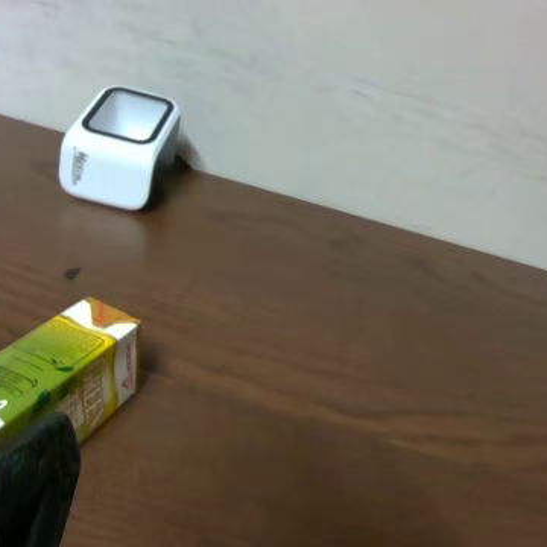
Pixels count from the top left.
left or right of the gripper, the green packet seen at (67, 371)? left
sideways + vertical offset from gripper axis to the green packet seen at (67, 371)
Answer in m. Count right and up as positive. -0.12, -0.07
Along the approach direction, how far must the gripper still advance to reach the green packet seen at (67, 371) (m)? 0.12
